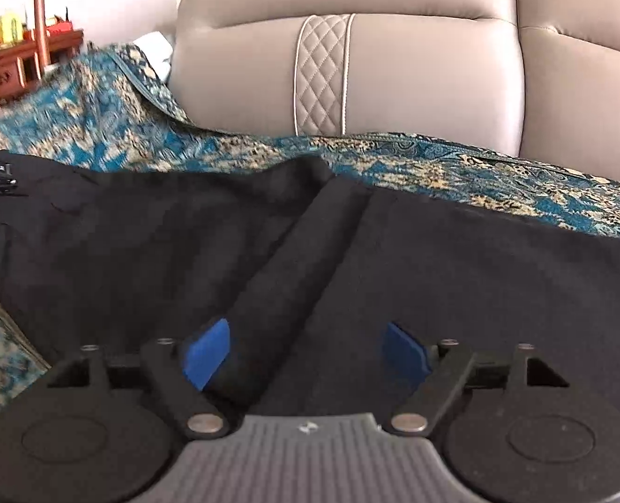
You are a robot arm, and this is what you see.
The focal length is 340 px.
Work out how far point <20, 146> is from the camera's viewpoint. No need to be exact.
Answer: 0.37 m or so.
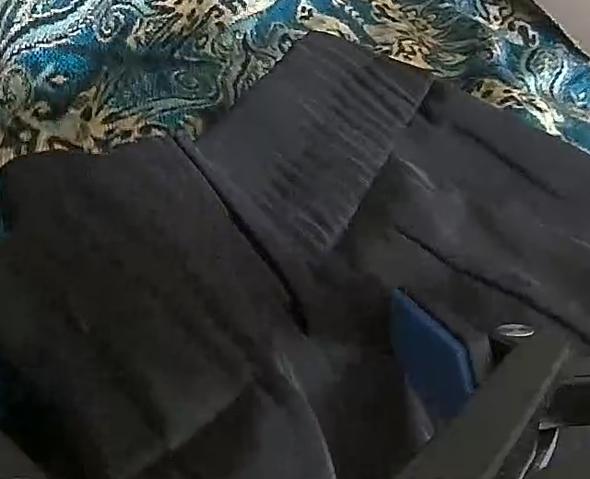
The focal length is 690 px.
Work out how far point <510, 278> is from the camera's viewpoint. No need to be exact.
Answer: 0.17 m or so.
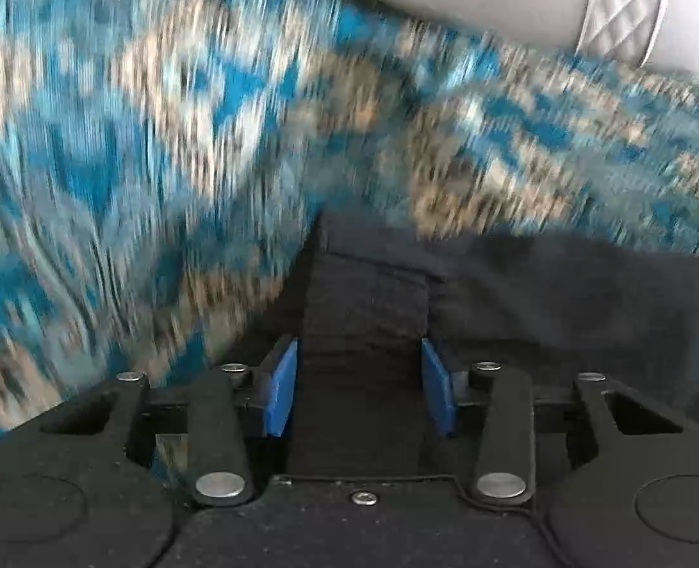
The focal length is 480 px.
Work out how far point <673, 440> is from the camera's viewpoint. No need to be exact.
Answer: 0.06 m or so.
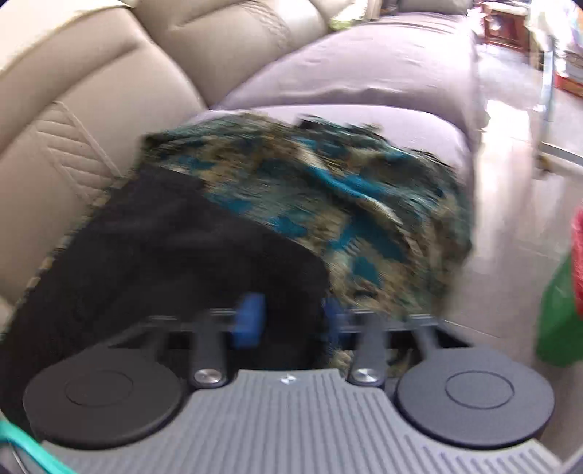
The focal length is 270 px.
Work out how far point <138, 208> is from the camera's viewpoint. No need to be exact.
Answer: 0.29 m or so.
